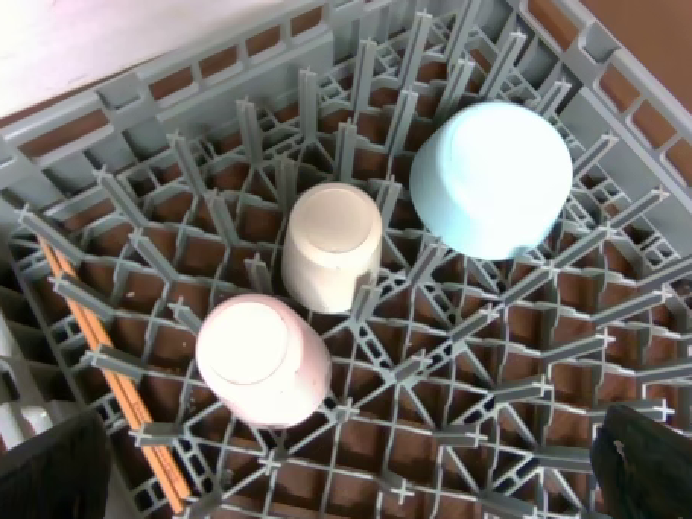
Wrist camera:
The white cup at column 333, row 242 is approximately 5.8 cm in width.
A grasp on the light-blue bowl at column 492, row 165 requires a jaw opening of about 11.1 cm.
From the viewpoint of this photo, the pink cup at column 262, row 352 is 25.2 cm away.
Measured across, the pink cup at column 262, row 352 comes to 5.8 cm.
